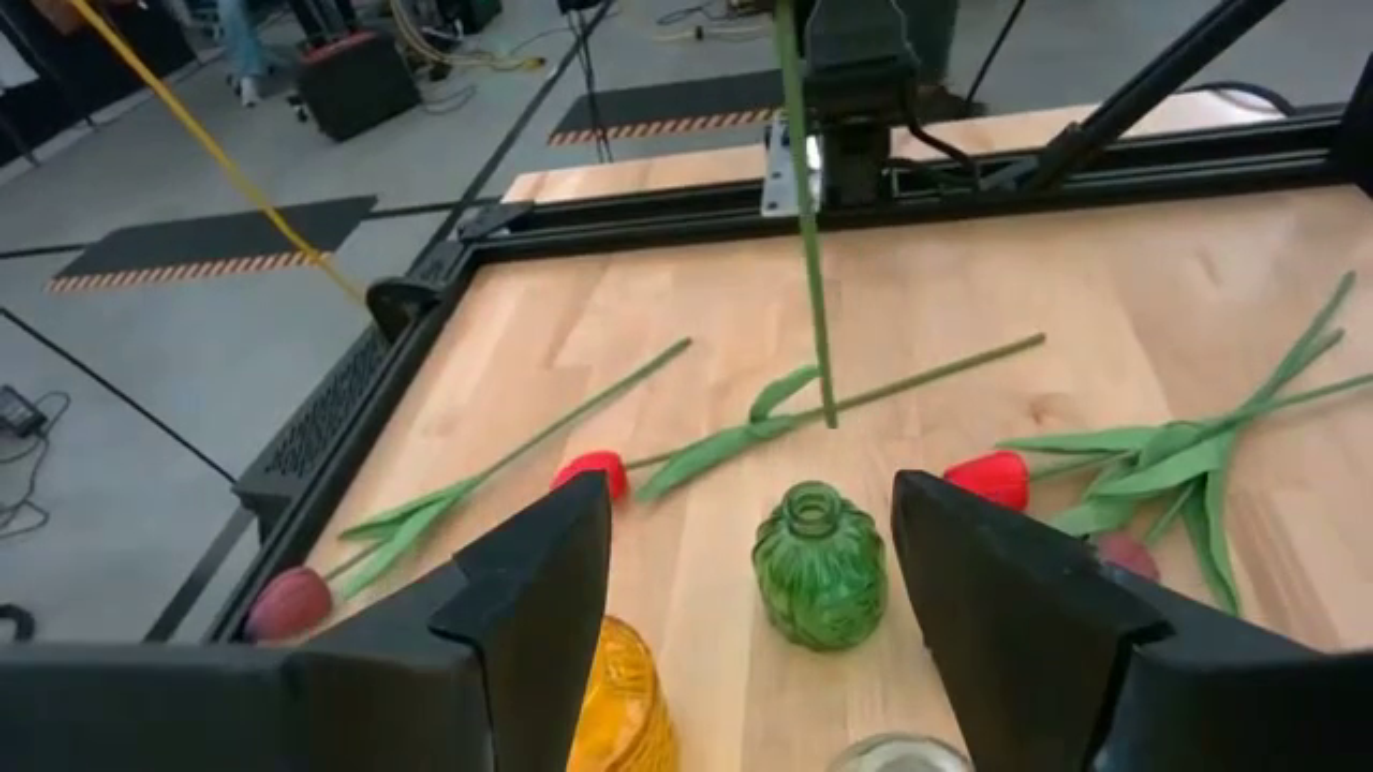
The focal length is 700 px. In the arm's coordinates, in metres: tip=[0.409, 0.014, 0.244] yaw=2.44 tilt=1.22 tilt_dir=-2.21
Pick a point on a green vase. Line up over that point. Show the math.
Green vase: pixel (818, 547)
Going straight down, the gripper lands: below the image
Error right in the image ≈ 0.013 m
Error up in the image ≈ 0.125 m
Image right, in the arm's axes = (cos(yaw), sin(yaw)) = (cos(2.44), sin(2.44)) = (-0.764, 0.645)
Image up, in the arm's axes = (-sin(yaw), cos(yaw)) = (-0.645, -0.764)
Move = error right × image right + error up × image up = 0.013 × (-0.764, 0.645) + 0.125 × (-0.645, -0.764) = (-0.091, -0.087) m
Goal = tip + move = (0.409, 0.014) + (-0.091, -0.087) = (0.318, -0.073) m
Length of the move = √((-0.091)² + (-0.087)²) = 0.126 m
Lined up to begin with (within 0.02 m)? 0.126 ≥ 0.02, so no
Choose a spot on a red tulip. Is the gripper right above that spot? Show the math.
Red tulip: pixel (994, 474)
Going straight down, the gripper lands: below the image
Error right in the image ≈ 0.111 m
Error up in the image ≈ 0.179 m
Image right, in the arm's axes = (cos(yaw), sin(yaw)) = (cos(2.44), sin(2.44)) = (-0.764, 0.645)
Image up, in the arm's axes = (-sin(yaw), cos(yaw)) = (-0.645, -0.764)
Move = error right × image right + error up × image up = 0.111 × (-0.764, 0.645) + 0.179 × (-0.645, -0.764) = (-0.200, -0.065) m
Goal = tip + move = (0.409, 0.014) + (-0.200, -0.065) = (0.209, -0.051) m
Length of the move = √((-0.200)² + (-0.065)²) = 0.210 m
Lined up (within 0.02 m)? 0.210 ≥ 0.02, so no
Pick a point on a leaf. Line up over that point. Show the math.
Leaf: pixel (788, 384)
Going straight down, the gripper lands: below the image
Error right in the image ≈ 0.013 m
Error up in the image ≈ 0.265 m
Image right, in the arm's axes = (cos(yaw), sin(yaw)) = (cos(2.44), sin(2.44)) = (-0.764, 0.645)
Image up, in the arm's axes = (-sin(yaw), cos(yaw)) = (-0.645, -0.764)
Move = error right × image right + error up × image up = 0.013 × (-0.764, 0.645) + 0.265 × (-0.645, -0.764) = (-0.181, -0.194) m
Goal = tip + move = (0.409, 0.014) + (-0.181, -0.194) = (0.228, -0.180) m
Length of the move = √((-0.181)² + (-0.194)²) = 0.265 m
Lined up to begin with (within 0.02 m)? 0.265 ≥ 0.02, so no
